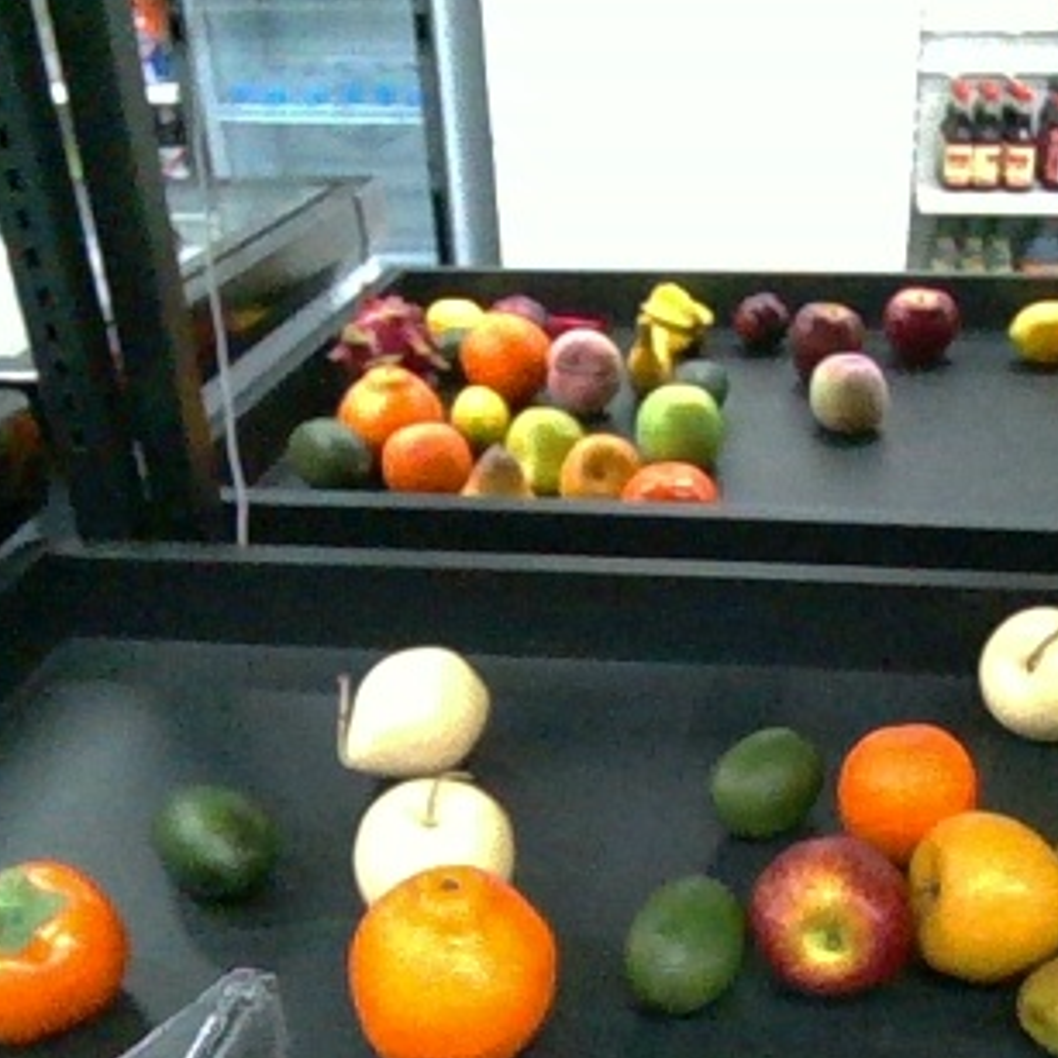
How wide do my fingers need to spread to hold the red apple seen at (x=828, y=904) in m? Leave out the unit.
0.08
From where the camera stands, is the lemon seen at (x=1056, y=318) or the red apple seen at (x=828, y=904) closer?
red apple
How far does the lemon seen at (x=1056, y=318) sit from the red apple seen at (x=828, y=904) in m? Leave out the unit.
1.55
